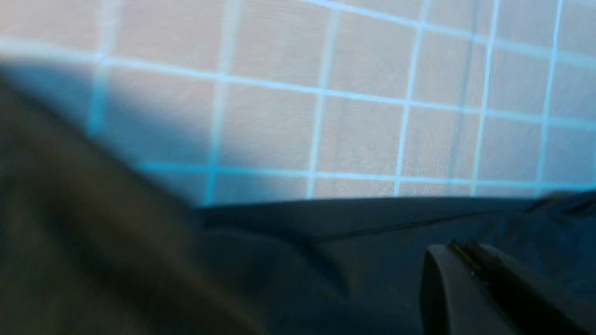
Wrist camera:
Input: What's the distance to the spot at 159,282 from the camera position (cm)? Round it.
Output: 17 centimetres
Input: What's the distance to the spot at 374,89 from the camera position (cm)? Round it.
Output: 20 centimetres
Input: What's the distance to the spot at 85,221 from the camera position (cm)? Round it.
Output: 16 centimetres
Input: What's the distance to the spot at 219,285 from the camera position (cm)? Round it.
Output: 18 centimetres
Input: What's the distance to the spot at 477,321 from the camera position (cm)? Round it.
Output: 8 centimetres
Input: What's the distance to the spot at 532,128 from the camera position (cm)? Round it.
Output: 24 centimetres
